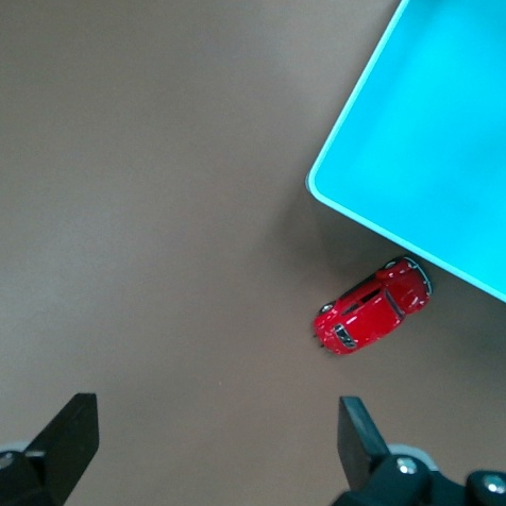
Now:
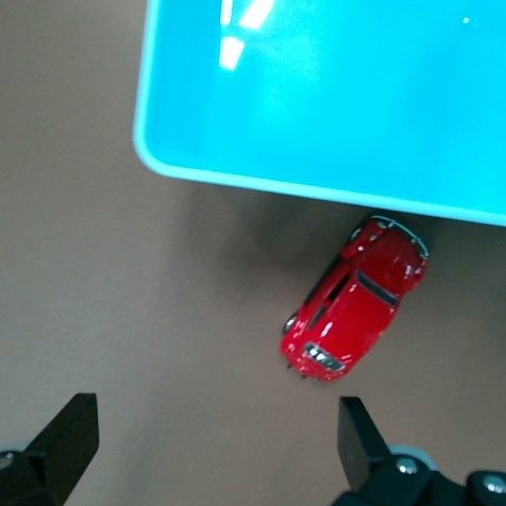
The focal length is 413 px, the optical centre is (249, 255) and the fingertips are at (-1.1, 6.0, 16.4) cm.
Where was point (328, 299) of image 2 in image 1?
[360, 301]
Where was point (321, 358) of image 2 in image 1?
[343, 336]
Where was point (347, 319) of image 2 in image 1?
[368, 318]
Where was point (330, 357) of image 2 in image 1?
[348, 337]
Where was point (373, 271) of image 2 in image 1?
[395, 293]
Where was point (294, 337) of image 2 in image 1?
[328, 318]
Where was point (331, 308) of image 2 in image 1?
[361, 307]
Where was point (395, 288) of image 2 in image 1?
[404, 308]
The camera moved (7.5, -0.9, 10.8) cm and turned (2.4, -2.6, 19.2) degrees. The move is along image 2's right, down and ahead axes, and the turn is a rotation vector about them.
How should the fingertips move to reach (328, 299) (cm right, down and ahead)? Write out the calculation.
In image 1: (360, 301)
Lens distortion: small
With the camera's turn undone = (360, 301) rotated by (-2.4, 2.6, -19.2) degrees = (393, 276)
Parallax in x = 393 − 328 = 65 px
Pixels from centre = 393 − 249 = 144 px
Depth = (focal length × move right − pixels from centre × move ahead) ÷ parallax = (413 × 7.5 − 144 × 10.8) ÷ 65 = (3097.5 − 1555.2) ÷ 65 = 1542.3 ÷ 65 = 23.7 cm
Right of the camera = (x − centre x) × depth ÷ focal length = (328 − 249) × 23.7 ÷ 413 = 4.5 cm
Down from the camera = (y − centre y) × depth ÷ focal length = (299 − 255) × 23.7 ÷ 413 = 2.5 cm
Offset = (right, down, depth) − fingertips = (4.5, 2.5, 23.7) − (-1.1, 6.0, 16.4) = (5.6, -3.5, 7.3) cm
Is that point where the fingertips would close? no
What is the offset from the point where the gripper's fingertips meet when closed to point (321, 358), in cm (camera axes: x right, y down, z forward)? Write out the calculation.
In image 1: (343, 336)
Lens distortion: small
With the camera's turn undone = (343, 336) rotated by (-2.4, 2.6, -19.2) degrees = (388, 316)
Parallax in x = 388 − 321 = 67 px
Pixels from centre = 388 − 249 = 139 px
Depth = (focal length × move right − pixels from centre × move ahead) ÷ parallax = (413 × 7.5 − 139 × 10.8) ÷ 67 = (3097.5 − 1501.2) ÷ 67 = 1596.3 ÷ 67 = 23.8 cm
Right of the camera = (x − centre x) × depth ÷ focal length = (321 − 249) × 23.8 ÷ 413 = 4.1 cm
Down from the camera = (y − centre y) × depth ÷ focal length = (358 − 255) × 23.8 ÷ 413 = 5.9 cm
Offset = (right, down, depth) − fingertips = (4.1, 5.9, 23.8) − (-1.1, 6.0, 16.4) = (5.2, -0.1, 7.4) cm
Is that point where the fingertips would close? no
